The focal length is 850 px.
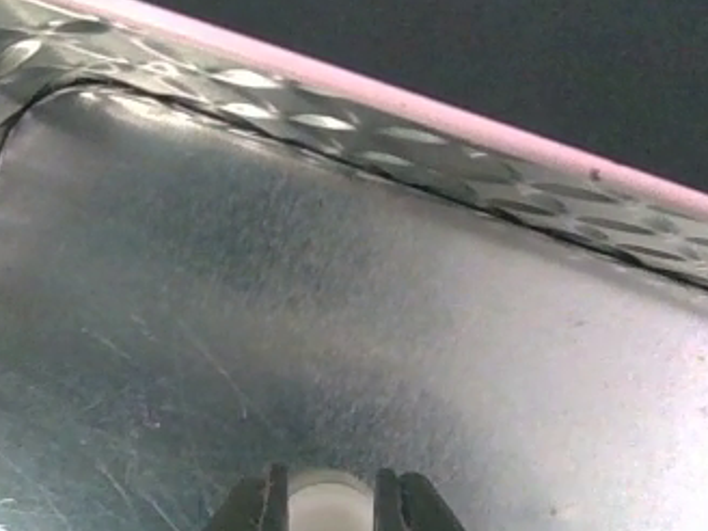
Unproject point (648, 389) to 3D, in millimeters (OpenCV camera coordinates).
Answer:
(40, 17, 117)

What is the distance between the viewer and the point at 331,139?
0.315ft

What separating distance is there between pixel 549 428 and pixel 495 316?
0.055ft

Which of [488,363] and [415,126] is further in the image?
[488,363]

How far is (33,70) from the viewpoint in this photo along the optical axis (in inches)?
3.79

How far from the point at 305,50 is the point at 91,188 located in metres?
0.034

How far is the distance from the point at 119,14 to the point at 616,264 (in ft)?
0.250

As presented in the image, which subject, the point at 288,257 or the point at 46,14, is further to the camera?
the point at 288,257

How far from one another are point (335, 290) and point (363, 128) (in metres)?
0.035

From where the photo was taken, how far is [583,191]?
3.05 inches

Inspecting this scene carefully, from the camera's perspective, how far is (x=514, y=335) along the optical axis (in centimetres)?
11.5

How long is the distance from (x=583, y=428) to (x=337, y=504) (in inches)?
1.37

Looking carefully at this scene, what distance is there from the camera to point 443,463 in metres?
0.114

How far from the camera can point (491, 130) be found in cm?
6.8

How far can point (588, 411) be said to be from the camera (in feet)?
0.381

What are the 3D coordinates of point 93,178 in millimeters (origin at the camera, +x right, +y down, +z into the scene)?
(-34, -11, 109)

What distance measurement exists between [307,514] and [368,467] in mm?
11

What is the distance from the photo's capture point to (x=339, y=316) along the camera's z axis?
0.112m

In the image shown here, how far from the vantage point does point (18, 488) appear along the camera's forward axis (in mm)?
108

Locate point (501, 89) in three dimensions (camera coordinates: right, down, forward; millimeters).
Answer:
(20, -24, 117)
